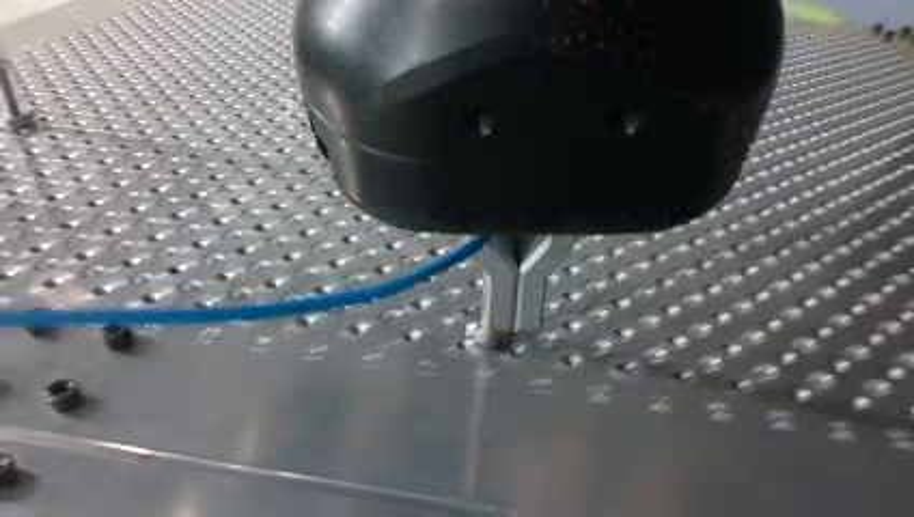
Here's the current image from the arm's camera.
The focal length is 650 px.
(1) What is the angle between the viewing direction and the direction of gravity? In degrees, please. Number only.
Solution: 57
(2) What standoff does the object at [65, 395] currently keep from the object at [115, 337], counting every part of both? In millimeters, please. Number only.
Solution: 21
